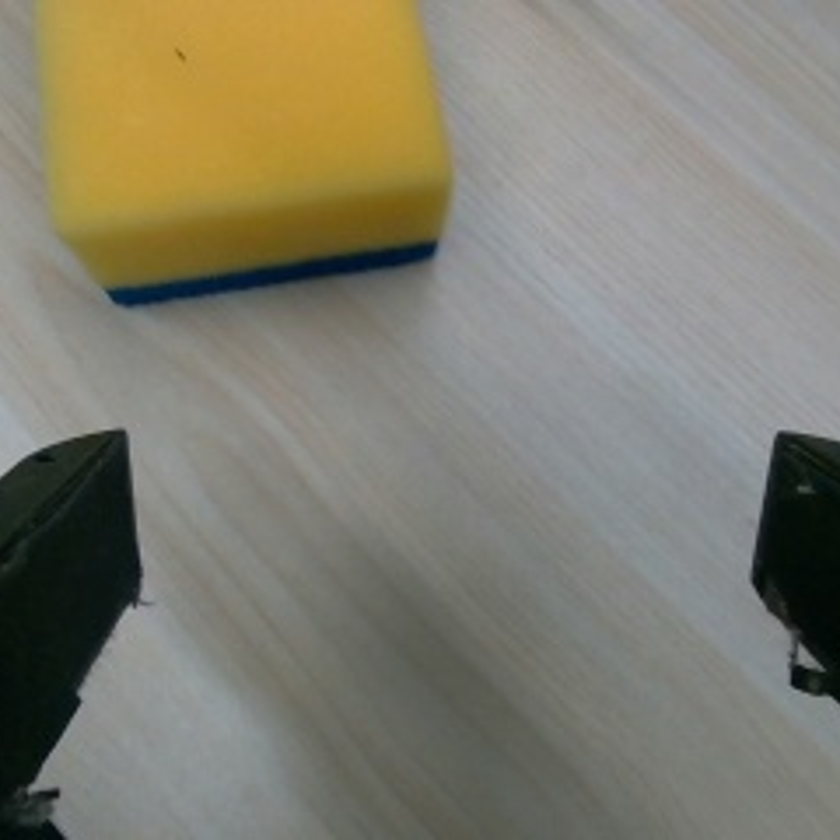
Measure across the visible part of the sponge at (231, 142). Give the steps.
Actual span ≈ 7.0 cm
Edges: (45, 155), (443, 129)
Apparent span = √((443 - 45)² + (155 - 129)²) = 399 px
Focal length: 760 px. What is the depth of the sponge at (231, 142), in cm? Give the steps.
Distance from the camera = focal length · actual span / apparent span = 760 · 7.0 / 399 = 13.3 cm
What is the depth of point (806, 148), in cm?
17.0
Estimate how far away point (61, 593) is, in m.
0.08
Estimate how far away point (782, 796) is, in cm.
14.2
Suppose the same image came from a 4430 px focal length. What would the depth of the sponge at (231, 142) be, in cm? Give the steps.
Distance from the camera = focal length · actual span / apparent span = 4430 · 7.0 / 399 = 77.7 cm
